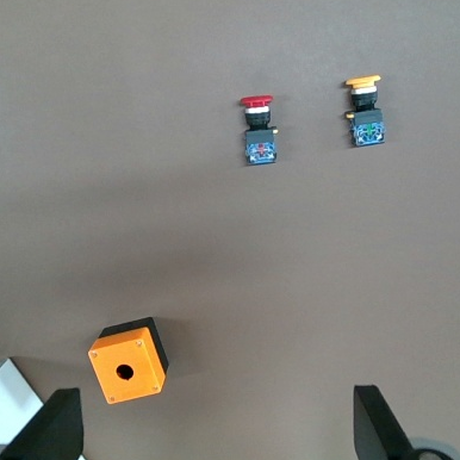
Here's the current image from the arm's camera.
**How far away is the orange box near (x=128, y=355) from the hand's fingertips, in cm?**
43.7 cm.

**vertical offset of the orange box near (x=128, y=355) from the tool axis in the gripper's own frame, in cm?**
Down 14.4 cm.

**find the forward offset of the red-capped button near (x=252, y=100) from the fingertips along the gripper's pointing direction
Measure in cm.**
38.0 cm.

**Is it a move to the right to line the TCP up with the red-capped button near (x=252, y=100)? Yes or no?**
Yes.

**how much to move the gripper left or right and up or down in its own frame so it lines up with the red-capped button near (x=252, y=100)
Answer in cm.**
Right 1.9 cm / up 16.0 cm.

